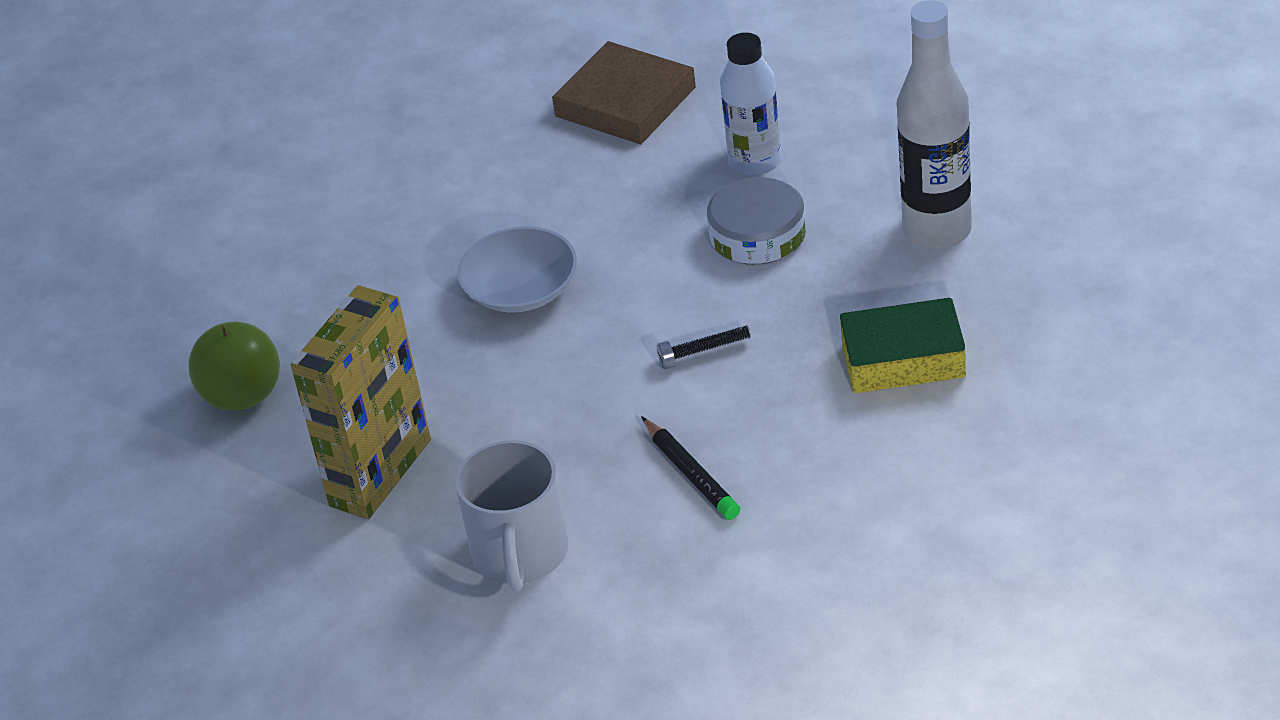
depth of the can at pixel <756, 220> Answer: About 227 centimeters
Check whether the distance from the camera to the bottle at pixel <933, 137> exceeds 140 centimeters. Write 1 for yes and 0 for no. Answer: 1
I want to know how far the box at pixel <362, 401> is from the camera. Answer: About 204 centimeters
What's the depth to the surface at <893, 306>? Answer: About 217 centimeters
